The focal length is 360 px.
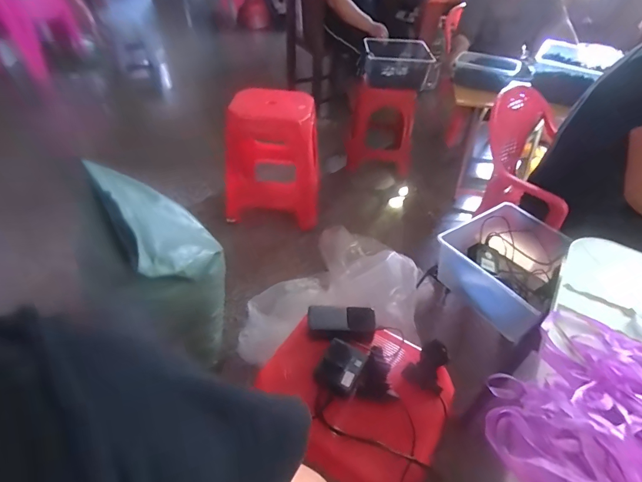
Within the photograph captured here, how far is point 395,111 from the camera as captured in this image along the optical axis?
1760 millimetres

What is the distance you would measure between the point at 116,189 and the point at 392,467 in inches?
35.17

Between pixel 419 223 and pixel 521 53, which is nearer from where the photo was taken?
pixel 419 223

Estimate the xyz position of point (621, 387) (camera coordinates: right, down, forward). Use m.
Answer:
(0.304, 0.149, 0.369)

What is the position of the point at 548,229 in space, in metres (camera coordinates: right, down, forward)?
(0.624, -0.032, 1.001)

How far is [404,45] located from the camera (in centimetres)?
209.2

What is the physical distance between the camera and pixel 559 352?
0.433m

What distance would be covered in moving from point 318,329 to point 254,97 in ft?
3.168

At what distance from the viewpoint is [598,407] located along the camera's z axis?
1.149ft

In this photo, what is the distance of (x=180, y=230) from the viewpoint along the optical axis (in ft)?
3.078

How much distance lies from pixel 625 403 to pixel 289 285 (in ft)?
3.139

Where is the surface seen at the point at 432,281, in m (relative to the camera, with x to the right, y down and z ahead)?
(0.414, 0.151, 1.347)

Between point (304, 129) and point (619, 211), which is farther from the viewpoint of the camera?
point (304, 129)

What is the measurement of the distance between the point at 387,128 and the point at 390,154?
142mm

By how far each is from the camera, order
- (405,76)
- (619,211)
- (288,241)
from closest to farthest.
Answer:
(619,211)
(288,241)
(405,76)

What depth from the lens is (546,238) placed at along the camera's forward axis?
100.9 cm

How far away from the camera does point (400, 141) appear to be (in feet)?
6.126

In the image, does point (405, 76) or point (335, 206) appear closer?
point (405, 76)

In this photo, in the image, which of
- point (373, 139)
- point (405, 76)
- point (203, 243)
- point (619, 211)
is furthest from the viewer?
point (373, 139)

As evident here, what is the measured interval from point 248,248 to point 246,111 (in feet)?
1.763

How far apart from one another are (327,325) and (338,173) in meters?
1.469

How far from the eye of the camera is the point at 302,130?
142.1 centimetres

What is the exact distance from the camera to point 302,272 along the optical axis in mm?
1436
